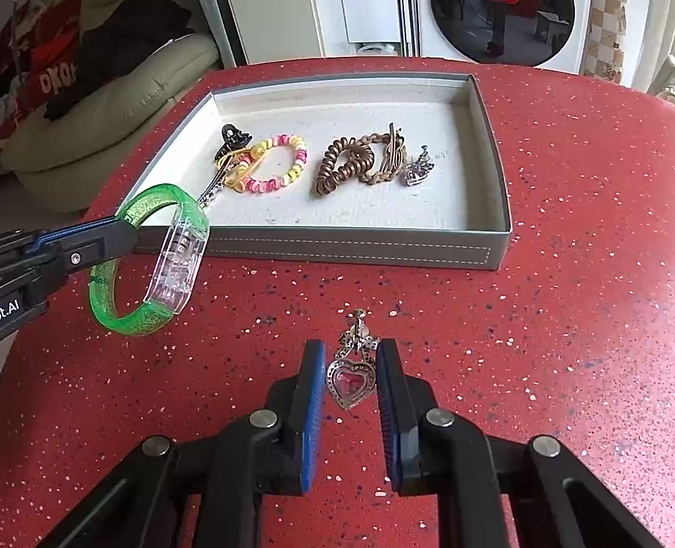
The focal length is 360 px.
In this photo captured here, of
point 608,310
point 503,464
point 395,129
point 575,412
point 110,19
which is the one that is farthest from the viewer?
point 110,19

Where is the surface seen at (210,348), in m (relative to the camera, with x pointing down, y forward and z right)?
(0.047, 0.207, -0.078)

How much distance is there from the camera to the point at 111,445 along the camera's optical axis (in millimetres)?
176

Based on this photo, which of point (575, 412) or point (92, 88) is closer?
point (575, 412)

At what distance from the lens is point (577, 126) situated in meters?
0.278

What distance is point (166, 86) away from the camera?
749 millimetres

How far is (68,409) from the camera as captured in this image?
0.194 metres

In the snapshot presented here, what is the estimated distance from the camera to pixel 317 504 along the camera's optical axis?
0.485ft

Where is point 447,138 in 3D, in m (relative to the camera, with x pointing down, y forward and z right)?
(-0.117, 0.279, 0.095)

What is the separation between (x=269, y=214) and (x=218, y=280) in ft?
0.206

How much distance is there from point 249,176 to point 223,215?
3.9cm

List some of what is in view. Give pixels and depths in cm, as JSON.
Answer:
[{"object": "silver heart pendant", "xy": [351, 382], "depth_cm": 12.1}, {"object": "red speckled round table", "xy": [616, 330], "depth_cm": 16.5}, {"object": "tray", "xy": [357, 250], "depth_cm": 21.0}, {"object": "silver charm", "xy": [418, 169], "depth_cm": 25.2}]

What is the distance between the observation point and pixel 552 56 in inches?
34.54

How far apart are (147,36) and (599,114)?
127.1 centimetres

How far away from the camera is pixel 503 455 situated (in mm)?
64

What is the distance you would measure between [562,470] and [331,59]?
0.506m

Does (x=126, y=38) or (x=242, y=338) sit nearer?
(x=242, y=338)

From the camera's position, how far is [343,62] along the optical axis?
16.36 inches
